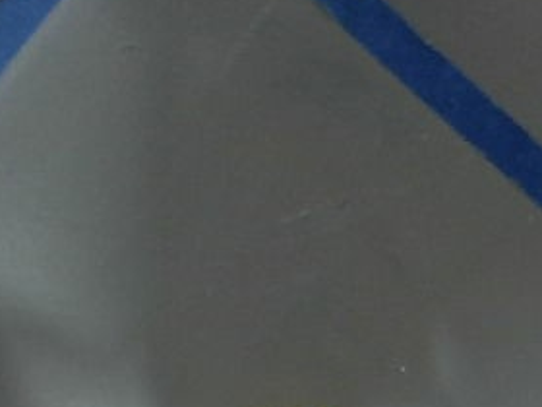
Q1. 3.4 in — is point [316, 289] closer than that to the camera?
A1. No

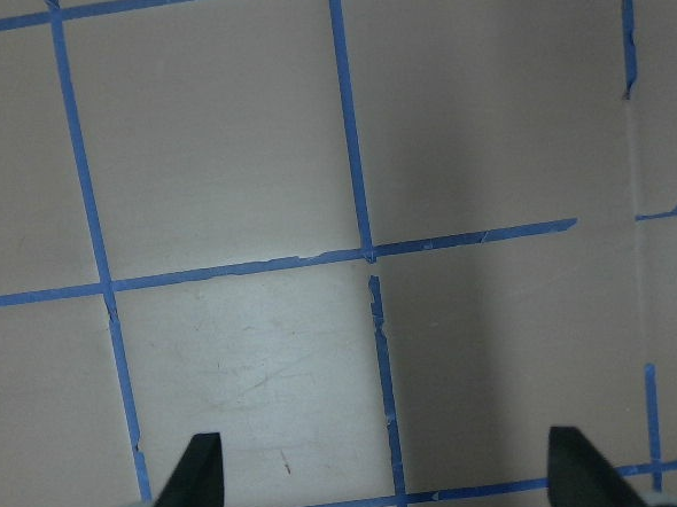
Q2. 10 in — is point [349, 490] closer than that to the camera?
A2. No

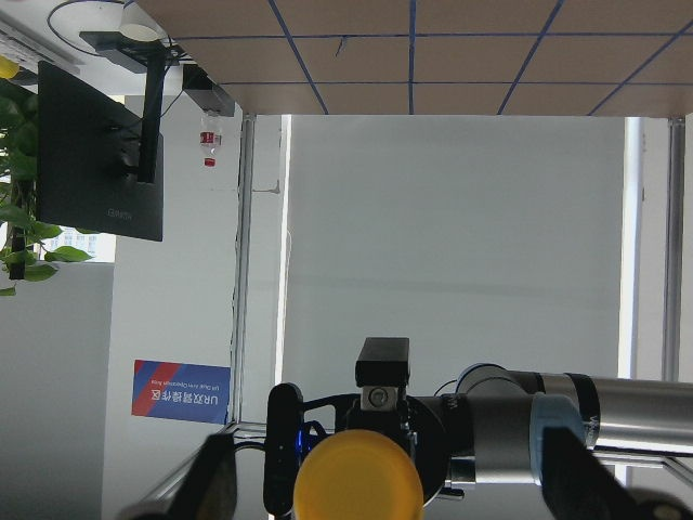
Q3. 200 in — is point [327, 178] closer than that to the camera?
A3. Yes

